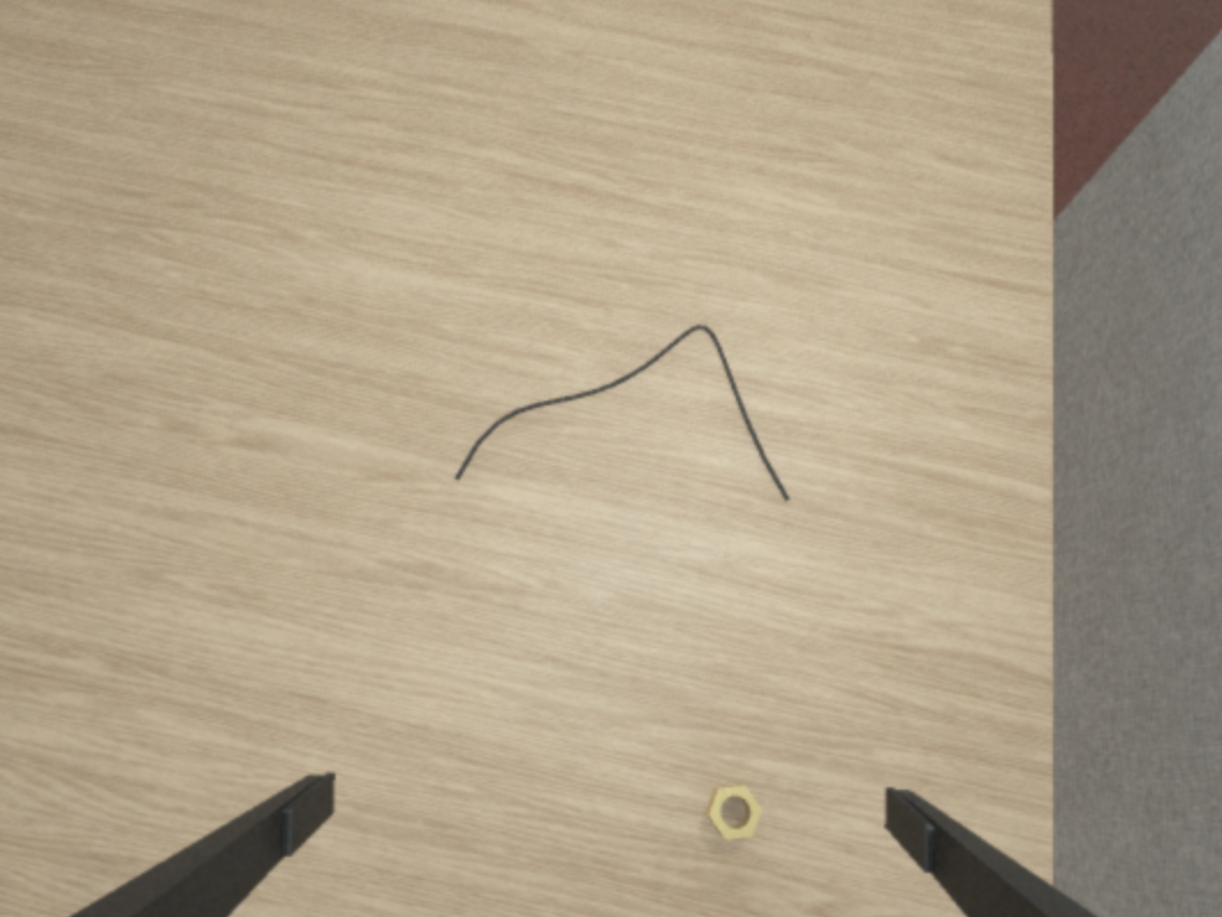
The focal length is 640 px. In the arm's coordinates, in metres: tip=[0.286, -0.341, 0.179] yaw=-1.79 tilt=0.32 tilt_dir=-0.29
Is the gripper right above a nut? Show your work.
Nut: at (744, 823)
Where the gripper would land: (602, 758)
Error right in the image ≈ 0.080 m
Error up in the image ≈ -0.031 m
Image right, in the arm's axes = (cos(yaw), sin(yaw)) = (cos(-1.79), sin(-1.79)) = (-0.217, -0.976)
Image up, in the arm's axes = (-sin(yaw), cos(yaw)) = (0.976, -0.217)
Move = error right × image right + error up × image up = 0.080 × (-0.217, -0.976) + (-0.031) × (0.976, -0.217) = (-0.048, -0.071) m
Target = tip + move = (0.286, -0.341) + (-0.048, -0.071) = (0.238, -0.412) m
Length of the move = √((-0.048)² + (-0.071)²) = 0.086 m
Lined up (within 0.02 m)? 0.086 ≥ 0.02, so no
